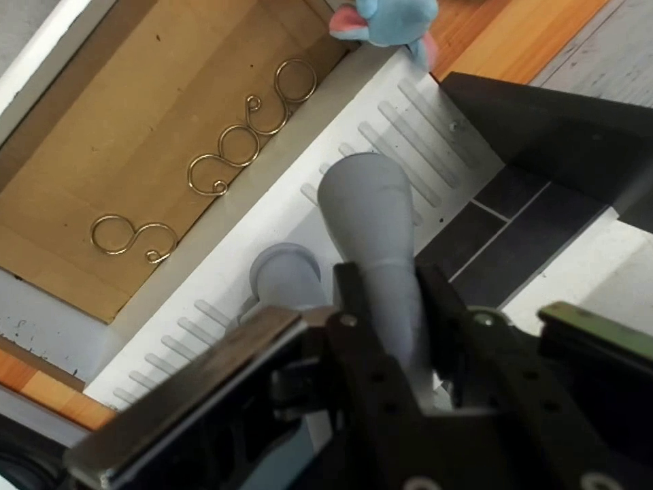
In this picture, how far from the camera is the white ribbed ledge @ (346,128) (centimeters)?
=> Close to 30.8 cm.
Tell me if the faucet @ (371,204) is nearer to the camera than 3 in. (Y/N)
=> N.
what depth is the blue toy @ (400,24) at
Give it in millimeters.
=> Roughly 263 mm from the viewpoint.
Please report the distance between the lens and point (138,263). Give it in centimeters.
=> About 43.1 cm.
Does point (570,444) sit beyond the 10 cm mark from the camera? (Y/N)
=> N.
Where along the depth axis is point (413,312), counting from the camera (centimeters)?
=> About 14.9 cm.
